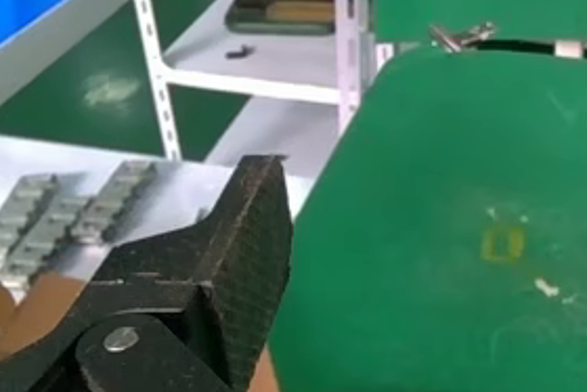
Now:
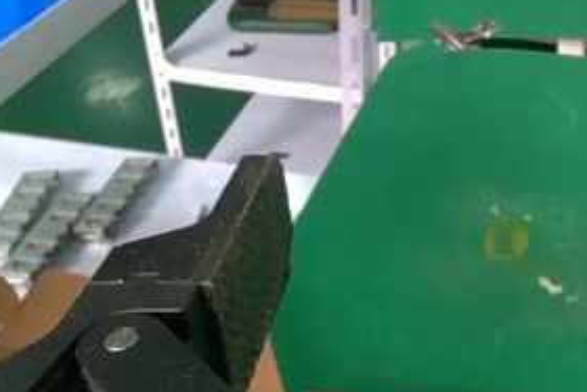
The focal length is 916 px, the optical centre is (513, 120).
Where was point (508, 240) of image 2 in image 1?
[504, 241]
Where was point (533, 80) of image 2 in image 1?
[530, 82]
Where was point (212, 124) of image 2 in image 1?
[210, 126]
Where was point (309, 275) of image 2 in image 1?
[306, 277]
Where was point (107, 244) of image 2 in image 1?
[106, 246]
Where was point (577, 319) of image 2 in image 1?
[573, 321]
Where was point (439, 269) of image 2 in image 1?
[435, 271]
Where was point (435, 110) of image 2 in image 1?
[431, 112]
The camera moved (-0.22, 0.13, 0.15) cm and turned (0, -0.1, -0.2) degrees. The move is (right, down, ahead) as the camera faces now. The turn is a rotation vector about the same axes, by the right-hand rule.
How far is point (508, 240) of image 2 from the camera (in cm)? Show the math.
Same point in image 1: (504, 241)
Lens distortion: small
With the camera's turn undone = (504, 241) rotated by (0, 0.1, 0.2) degrees = (505, 241)
Parallax in x = 505 - 508 = -3 px, too small to triangulate
Depth by eye: about 69.1 cm
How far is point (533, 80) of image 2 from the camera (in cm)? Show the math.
Same point in image 1: (530, 82)
Lens distortion: small
With the camera's turn undone = (530, 82) rotated by (0, 0.1, 0.2) degrees = (532, 82)
Parallax in y = 82 - 80 = 2 px, too small to triangulate
Depth by eye: about 87.8 cm
